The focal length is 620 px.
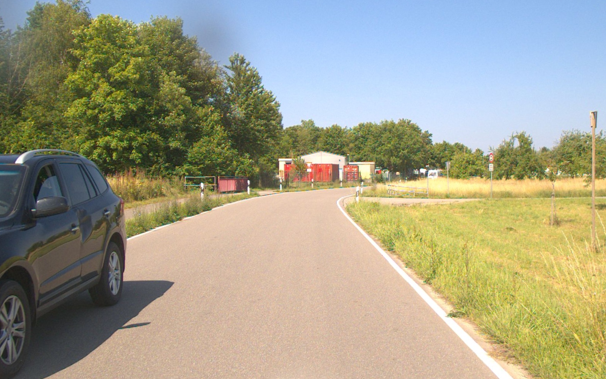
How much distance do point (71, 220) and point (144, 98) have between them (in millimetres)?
42722

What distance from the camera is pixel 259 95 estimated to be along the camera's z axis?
63.0m

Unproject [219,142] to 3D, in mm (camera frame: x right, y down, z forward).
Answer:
(-6531, -3538, 48794)

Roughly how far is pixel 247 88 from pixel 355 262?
52.9m

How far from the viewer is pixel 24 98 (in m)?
51.0

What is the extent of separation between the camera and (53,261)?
609cm

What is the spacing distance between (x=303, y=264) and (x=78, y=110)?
3675 centimetres

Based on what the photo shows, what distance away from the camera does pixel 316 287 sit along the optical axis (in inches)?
331

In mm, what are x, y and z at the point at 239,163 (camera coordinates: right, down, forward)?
(-5812, -2253, 56937)

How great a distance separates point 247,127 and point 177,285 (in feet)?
171

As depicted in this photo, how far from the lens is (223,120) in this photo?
57686 millimetres

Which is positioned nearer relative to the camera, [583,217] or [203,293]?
[203,293]

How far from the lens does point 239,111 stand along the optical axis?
59226mm

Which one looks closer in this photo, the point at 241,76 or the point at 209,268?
the point at 209,268

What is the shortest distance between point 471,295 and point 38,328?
4.44 meters

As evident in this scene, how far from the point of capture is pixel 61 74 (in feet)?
157

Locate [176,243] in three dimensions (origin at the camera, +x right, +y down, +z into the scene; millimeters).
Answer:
(-2838, 1154, 14034)

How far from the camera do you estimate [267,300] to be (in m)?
7.53

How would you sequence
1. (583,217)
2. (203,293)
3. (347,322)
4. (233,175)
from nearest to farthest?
(347,322)
(203,293)
(583,217)
(233,175)

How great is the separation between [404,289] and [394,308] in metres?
1.35

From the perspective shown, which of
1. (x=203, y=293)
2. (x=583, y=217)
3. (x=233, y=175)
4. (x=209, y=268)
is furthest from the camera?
(x=233, y=175)

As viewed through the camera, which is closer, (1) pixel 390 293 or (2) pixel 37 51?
(1) pixel 390 293

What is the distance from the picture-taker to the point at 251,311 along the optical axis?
23.0 feet
